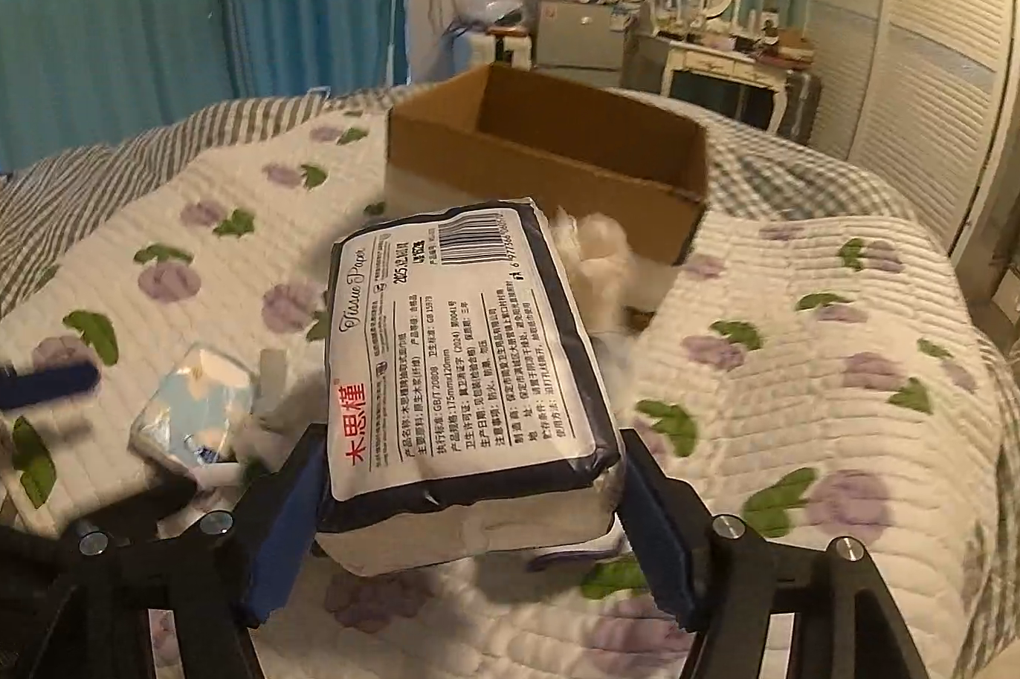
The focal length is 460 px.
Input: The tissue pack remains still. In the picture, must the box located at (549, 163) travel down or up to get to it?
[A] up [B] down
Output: B
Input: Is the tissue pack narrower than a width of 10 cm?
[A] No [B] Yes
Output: B
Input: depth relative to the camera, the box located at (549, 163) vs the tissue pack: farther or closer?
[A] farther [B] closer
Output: A
